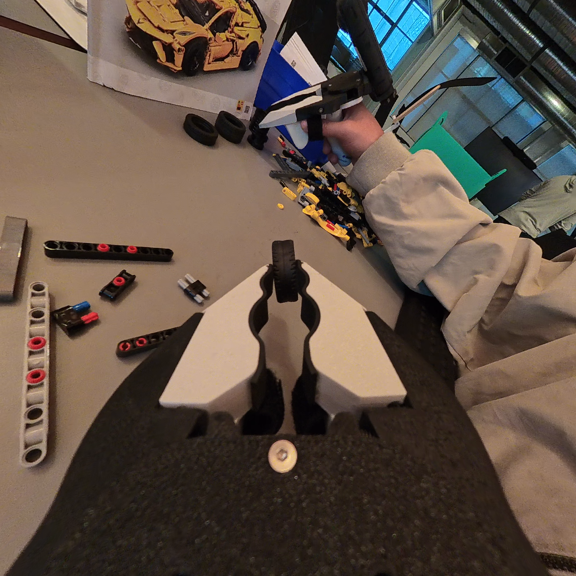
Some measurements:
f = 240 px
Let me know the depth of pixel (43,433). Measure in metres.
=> 0.101m
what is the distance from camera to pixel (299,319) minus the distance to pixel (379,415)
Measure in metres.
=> 0.179m
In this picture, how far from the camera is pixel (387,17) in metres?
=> 4.795m
